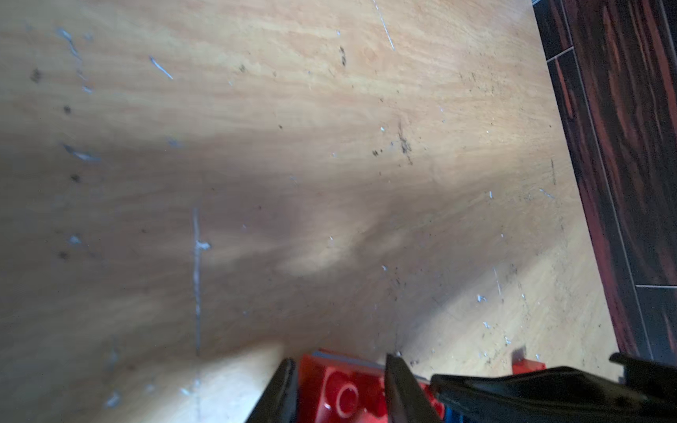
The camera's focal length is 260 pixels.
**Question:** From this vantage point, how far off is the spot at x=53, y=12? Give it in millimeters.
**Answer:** ~107 millimeters

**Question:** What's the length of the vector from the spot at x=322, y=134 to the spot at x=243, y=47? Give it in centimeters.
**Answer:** ~6.3 centimeters

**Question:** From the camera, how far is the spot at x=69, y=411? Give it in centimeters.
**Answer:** ~9.0 centimeters

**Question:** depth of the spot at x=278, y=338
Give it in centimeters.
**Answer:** ~13.6 centimeters

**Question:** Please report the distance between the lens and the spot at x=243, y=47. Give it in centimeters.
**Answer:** ~15.3 centimeters

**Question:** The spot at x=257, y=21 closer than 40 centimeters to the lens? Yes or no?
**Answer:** yes

